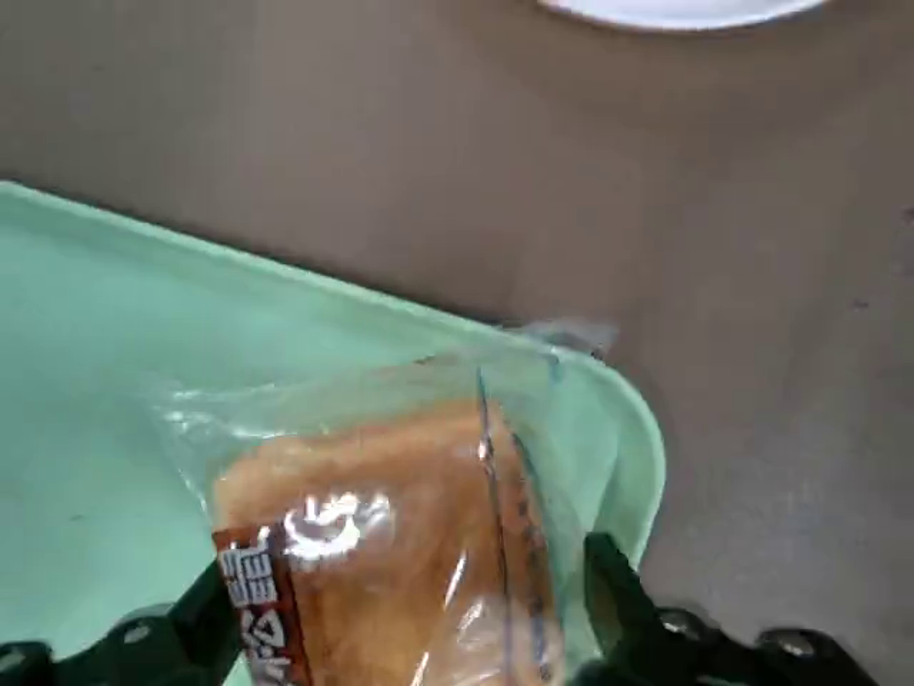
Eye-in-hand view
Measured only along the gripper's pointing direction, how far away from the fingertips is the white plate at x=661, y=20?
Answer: 0.8 cm
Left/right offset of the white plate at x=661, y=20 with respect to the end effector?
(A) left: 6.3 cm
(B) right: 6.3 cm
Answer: (B)
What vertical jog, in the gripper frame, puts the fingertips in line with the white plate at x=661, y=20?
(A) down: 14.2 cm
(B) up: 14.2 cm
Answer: (B)
